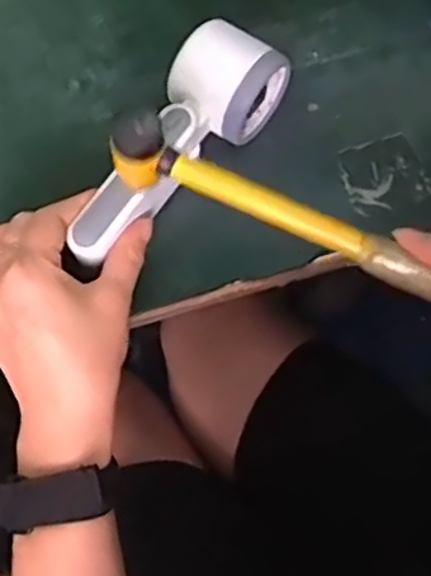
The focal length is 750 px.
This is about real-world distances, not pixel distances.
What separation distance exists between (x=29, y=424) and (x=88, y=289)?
0.071 meters

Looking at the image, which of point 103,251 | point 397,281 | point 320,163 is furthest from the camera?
point 320,163

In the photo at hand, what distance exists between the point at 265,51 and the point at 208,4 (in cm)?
10.0

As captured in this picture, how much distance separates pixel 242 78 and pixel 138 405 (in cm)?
31.3

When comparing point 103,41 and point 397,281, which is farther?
point 103,41

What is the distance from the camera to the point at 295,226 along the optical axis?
0.353m

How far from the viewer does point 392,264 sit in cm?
34.9

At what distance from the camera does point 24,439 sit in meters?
0.371

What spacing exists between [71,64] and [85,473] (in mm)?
266

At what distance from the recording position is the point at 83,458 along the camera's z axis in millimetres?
356

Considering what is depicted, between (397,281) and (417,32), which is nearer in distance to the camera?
(397,281)

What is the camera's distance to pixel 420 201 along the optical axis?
1.474 ft

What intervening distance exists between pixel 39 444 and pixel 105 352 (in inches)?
2.12

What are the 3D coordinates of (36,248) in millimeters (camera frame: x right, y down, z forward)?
(-89, -20, 368)

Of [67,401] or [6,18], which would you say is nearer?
[67,401]

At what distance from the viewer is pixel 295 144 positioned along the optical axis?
46.0 centimetres

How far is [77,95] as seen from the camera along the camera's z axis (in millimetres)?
467

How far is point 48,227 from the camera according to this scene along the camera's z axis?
0.379m

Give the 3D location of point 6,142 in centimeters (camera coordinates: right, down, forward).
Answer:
(-12.7, -8.8, 44.8)

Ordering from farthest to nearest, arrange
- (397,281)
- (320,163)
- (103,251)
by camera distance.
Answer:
1. (320,163)
2. (103,251)
3. (397,281)

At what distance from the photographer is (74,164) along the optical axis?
17.18 inches

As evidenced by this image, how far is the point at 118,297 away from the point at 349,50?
0.238 m

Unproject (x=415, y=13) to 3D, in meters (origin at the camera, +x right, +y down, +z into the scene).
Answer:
(0.136, -0.187, 0.504)
